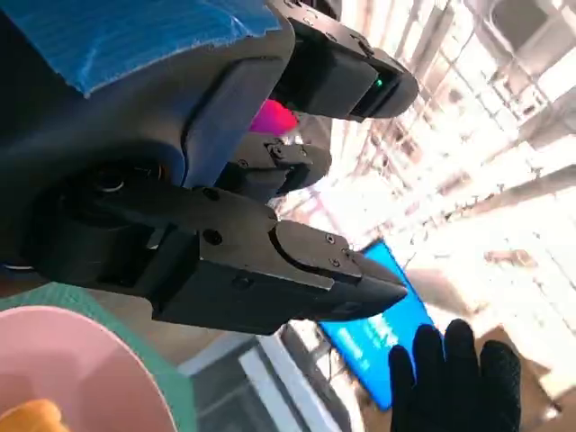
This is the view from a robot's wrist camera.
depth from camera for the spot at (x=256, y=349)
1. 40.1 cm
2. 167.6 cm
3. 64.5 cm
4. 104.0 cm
4
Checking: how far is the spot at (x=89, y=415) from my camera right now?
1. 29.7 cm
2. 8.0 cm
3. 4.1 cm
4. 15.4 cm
1
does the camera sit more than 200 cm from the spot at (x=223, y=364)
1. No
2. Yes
1
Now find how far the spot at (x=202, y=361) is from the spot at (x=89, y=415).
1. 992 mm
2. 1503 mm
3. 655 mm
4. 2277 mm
1
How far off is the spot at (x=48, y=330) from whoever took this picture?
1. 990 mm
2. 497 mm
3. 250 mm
3
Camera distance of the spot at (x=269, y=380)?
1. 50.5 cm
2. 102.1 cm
2
